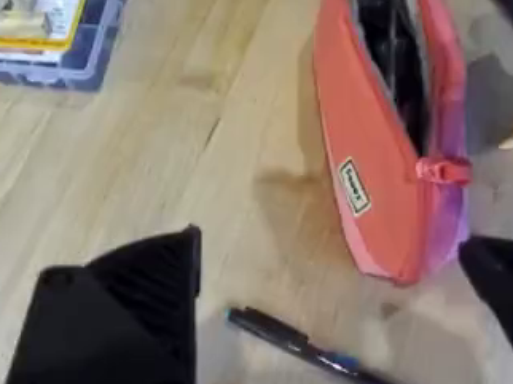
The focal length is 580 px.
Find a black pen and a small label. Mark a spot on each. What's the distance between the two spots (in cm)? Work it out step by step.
Black pen: at (254, 321), depth ≈ 39.4 cm
Small label: at (356, 193), depth ≈ 38.5 cm
Gap in the image plane ≈ 10.9 cm
Depth gap = 39.4 − 38.5 = 0.9 cm
Distance = √(gap in the image plane² + depth gap²) = √(10.9² + 0.9²) = 10.9 cm
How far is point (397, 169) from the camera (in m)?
0.336
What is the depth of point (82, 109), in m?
0.487
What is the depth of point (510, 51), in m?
0.450
